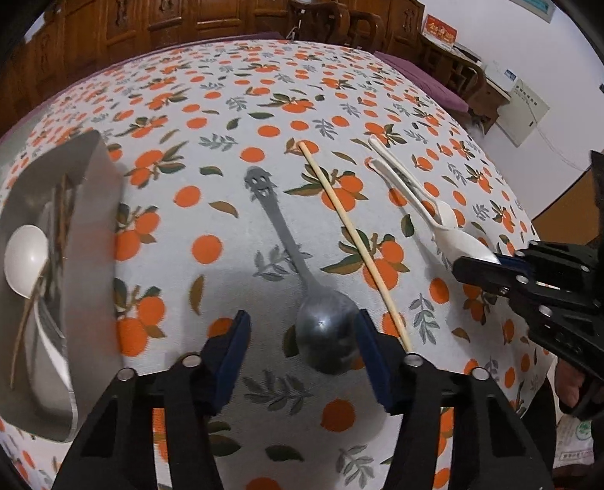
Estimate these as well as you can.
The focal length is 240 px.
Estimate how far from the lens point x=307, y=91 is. I'd estimate 274 millimetres.
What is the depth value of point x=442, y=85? The depth is 828 millimetres.
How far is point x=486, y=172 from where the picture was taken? I'd estimate 285 millimetres.
